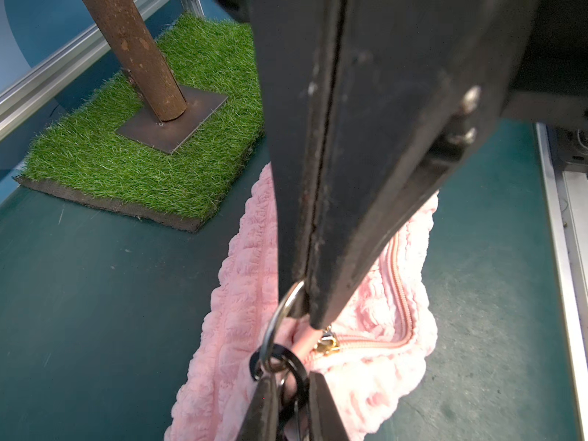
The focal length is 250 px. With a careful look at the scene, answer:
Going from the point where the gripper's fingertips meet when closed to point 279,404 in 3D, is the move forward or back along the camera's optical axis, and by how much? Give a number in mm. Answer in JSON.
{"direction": "back", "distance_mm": 18}

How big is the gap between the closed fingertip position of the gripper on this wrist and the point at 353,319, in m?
0.048

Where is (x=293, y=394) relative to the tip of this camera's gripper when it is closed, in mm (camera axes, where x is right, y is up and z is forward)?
(-1, 4, -17)

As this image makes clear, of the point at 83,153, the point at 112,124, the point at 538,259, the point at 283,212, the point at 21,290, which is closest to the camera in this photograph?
the point at 283,212

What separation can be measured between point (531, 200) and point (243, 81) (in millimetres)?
410

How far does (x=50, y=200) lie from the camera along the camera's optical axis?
1.112 feet

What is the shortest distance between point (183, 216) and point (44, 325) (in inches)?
6.60

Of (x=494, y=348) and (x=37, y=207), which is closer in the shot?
(x=494, y=348)

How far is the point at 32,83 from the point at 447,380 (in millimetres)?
600

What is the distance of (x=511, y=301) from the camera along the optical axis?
0.703 feet

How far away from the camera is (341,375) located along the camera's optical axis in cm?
10.7

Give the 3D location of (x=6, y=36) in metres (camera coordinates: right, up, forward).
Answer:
(-0.386, 0.232, 0.348)

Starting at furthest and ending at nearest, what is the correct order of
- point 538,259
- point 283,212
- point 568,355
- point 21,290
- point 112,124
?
point 112,124, point 21,290, point 538,259, point 568,355, point 283,212

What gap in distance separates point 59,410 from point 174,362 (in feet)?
0.337

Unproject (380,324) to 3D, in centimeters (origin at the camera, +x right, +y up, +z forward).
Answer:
(4.6, -5.2, 12.7)

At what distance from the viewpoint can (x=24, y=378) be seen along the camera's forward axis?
223 mm

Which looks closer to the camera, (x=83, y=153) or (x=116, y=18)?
(x=116, y=18)

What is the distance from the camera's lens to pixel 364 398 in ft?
0.354

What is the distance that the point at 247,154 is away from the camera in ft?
1.085

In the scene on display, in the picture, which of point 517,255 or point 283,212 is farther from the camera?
point 517,255

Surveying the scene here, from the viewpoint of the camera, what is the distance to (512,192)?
0.886 feet

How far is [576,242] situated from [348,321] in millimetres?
268

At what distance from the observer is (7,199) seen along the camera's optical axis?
0.349m

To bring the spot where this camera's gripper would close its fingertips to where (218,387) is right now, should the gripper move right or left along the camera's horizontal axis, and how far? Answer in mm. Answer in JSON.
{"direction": "left", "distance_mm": 39}

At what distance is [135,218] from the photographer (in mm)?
307

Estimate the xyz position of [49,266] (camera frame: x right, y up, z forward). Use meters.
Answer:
(-0.282, -0.050, 0.284)

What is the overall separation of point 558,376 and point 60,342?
0.439m
